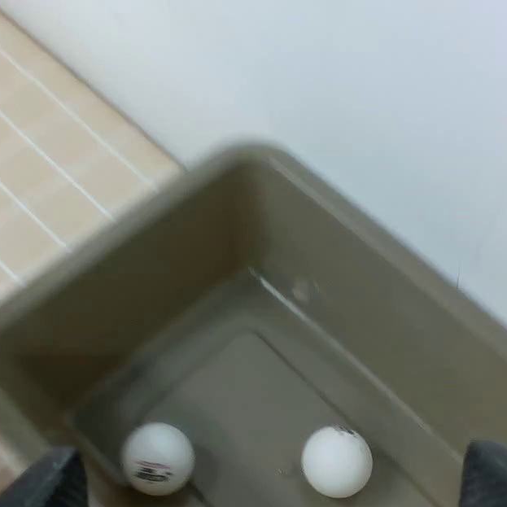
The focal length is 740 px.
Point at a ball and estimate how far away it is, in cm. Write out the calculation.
Pixel: (157, 448)
Endpoints: (121, 458), (194, 458)
Apparent size = 194 - 121 = 73 px
Real size ≈ 4.0 cm
Depth = focal length · real size / apparent size = 740 · 4.0 / 73 = 40.5 cm
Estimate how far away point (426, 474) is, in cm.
44.5
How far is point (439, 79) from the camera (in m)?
0.321
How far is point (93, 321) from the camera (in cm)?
43.1
